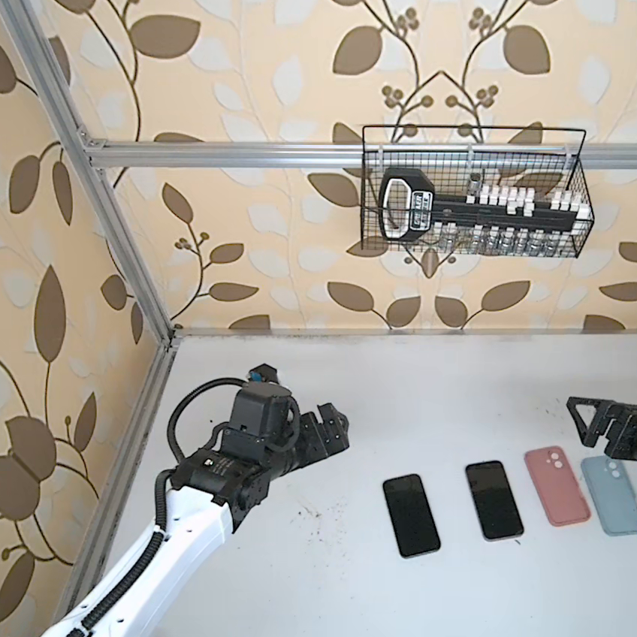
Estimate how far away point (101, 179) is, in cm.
97.5
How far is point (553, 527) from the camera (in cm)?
94.1
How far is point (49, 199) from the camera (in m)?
0.890
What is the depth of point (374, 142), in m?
0.923
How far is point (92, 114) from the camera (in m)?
0.905
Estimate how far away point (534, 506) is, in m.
0.961
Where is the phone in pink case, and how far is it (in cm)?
(498, 516), 94.7 cm
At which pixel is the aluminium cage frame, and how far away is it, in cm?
(95, 158), 93.8 cm
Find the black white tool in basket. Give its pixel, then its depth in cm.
(409, 207), 85.2 cm
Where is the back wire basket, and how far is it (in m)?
(466, 189), 0.822 m
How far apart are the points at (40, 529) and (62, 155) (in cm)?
60.7
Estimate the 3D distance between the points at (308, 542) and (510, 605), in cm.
34.7
